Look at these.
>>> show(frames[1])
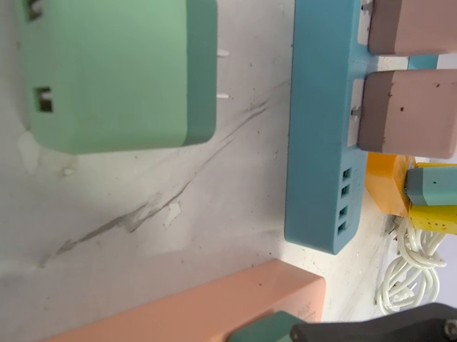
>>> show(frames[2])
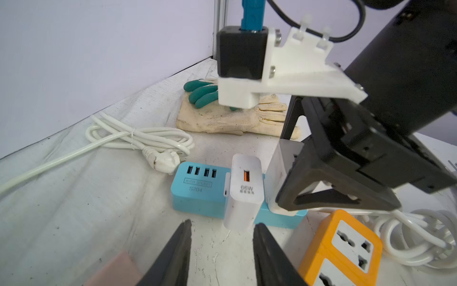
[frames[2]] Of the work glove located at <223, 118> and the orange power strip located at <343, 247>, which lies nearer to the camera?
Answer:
orange power strip
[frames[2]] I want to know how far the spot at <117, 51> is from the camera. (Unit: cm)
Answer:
29.9
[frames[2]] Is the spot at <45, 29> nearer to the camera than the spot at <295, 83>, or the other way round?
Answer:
spot at <295, 83>
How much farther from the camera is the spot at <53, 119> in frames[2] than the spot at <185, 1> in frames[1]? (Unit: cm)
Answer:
17.5
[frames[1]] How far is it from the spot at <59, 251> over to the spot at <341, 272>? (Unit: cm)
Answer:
28.1
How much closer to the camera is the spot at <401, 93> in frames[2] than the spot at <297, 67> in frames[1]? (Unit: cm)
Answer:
8.7
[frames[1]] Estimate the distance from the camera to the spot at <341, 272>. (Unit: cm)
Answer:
30.6
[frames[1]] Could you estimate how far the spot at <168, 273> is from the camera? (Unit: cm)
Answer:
12.3
